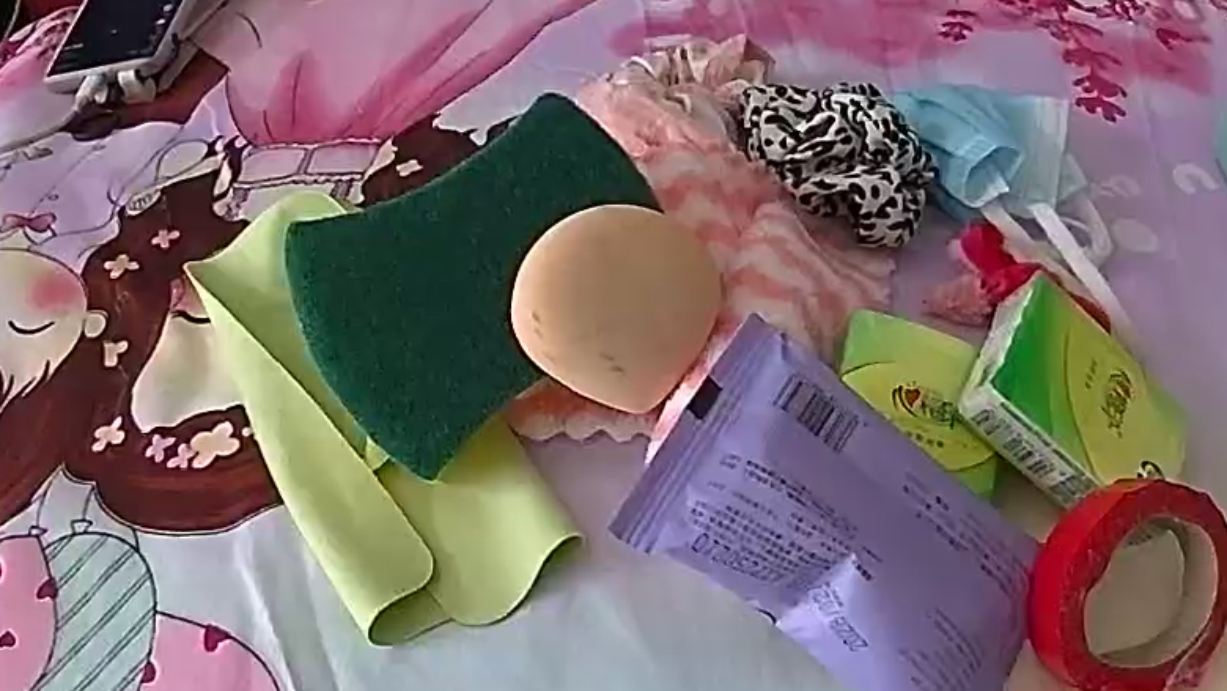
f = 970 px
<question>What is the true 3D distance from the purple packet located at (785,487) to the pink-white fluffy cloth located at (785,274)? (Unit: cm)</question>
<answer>approximately 8.2 centimeters</answer>
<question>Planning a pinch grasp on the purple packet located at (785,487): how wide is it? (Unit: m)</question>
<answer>approximately 0.052 meters</answer>
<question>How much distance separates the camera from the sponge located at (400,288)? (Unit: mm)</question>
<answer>approximately 241 millimeters</answer>
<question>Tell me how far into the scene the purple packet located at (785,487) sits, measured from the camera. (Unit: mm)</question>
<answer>approximately 203 millimeters</answer>
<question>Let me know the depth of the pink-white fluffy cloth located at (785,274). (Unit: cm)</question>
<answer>approximately 26.3 centimeters</answer>
